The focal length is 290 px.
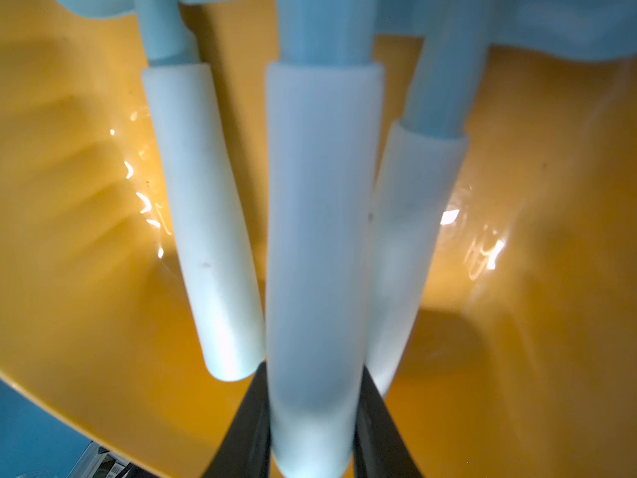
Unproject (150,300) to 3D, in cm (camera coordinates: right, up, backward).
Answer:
(-7.1, -2.4, -11.9)

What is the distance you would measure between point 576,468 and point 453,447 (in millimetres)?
32

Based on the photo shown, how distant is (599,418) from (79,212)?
5.94 inches

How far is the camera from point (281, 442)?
0.066 m

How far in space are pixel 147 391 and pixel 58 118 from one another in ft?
0.308

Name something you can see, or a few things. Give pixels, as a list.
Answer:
- blue shovel [319, 244]

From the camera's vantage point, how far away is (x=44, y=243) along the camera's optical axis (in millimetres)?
86

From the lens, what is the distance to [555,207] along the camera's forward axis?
76 millimetres

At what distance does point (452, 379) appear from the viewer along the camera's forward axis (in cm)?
10.7

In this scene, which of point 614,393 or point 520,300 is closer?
point 614,393

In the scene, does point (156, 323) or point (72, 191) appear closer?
point (72, 191)

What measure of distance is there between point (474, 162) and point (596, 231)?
2.9 centimetres

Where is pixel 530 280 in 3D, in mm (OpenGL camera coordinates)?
(59, -11, -86)

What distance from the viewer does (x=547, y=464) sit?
0.078m

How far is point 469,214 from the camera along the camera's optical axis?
87 mm

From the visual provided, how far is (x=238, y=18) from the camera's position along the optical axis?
2.62 inches

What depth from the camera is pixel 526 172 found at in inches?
2.96

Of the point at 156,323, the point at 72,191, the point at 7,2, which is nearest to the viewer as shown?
the point at 7,2
